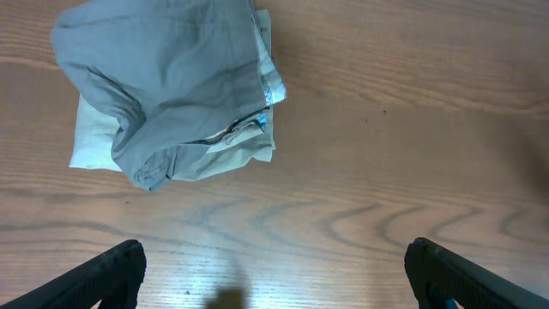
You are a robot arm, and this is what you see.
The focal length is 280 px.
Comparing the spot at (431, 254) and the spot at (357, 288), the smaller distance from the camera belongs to the spot at (431, 254).
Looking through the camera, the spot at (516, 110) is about 52.9 centimeters away.
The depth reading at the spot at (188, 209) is 43.1 centimeters.
